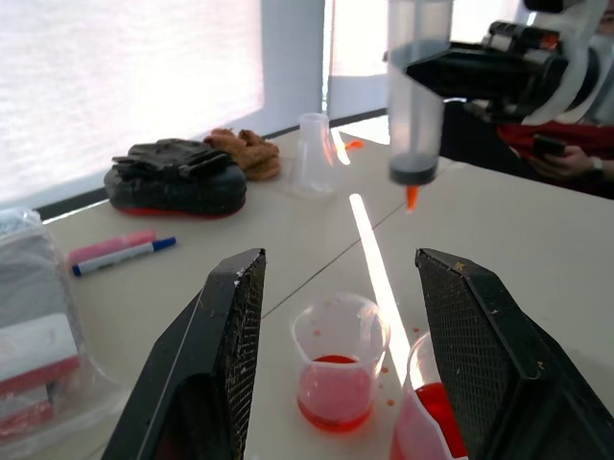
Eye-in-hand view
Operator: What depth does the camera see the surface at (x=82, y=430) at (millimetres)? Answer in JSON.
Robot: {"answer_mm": 307}
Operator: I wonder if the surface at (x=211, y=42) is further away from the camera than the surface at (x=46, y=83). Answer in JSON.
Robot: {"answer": true}
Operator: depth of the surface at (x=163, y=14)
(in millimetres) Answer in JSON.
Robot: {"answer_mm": 797}
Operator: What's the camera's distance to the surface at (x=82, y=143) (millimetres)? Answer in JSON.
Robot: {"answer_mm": 766}
